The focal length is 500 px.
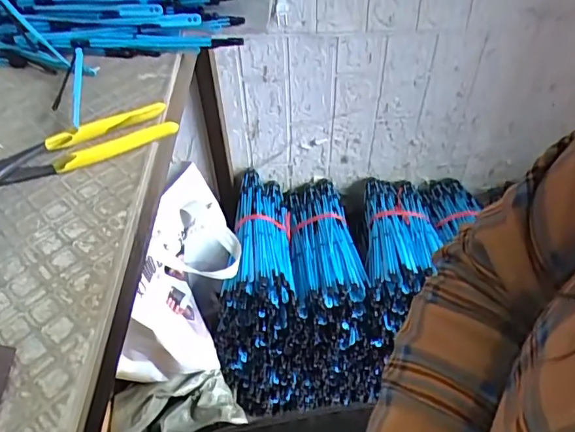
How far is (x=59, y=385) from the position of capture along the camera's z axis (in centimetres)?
29.3

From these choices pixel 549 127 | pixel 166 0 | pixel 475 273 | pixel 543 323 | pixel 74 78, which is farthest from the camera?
pixel 549 127

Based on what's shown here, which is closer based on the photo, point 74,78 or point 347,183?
point 74,78

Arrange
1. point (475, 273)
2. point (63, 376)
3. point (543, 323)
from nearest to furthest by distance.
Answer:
1. point (543, 323)
2. point (63, 376)
3. point (475, 273)

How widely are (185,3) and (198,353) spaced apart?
0.538 meters

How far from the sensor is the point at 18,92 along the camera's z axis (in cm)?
50.4

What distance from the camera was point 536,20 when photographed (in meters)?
0.702

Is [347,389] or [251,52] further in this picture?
[347,389]

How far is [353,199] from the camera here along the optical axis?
1034 millimetres

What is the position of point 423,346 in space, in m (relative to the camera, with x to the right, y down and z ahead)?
(0.087, 0.084, 0.319)

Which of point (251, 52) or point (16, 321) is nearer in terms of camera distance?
point (16, 321)

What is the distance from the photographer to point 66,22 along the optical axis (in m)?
0.549

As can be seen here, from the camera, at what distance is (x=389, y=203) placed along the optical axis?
0.916 m

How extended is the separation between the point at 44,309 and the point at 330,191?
26.86 inches

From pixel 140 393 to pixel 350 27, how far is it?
68.4cm

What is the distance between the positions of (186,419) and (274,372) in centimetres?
17.4

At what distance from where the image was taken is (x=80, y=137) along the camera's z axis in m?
0.439

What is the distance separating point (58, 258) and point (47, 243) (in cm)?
1.9

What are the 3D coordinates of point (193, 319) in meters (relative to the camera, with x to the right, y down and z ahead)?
(-0.155, 0.170, 0.822)

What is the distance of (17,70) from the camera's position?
533 mm

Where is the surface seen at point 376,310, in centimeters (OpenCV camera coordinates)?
(14.1, 15.0, 78.9)

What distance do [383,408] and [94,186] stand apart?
27.8 cm

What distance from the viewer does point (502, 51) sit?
2.423ft
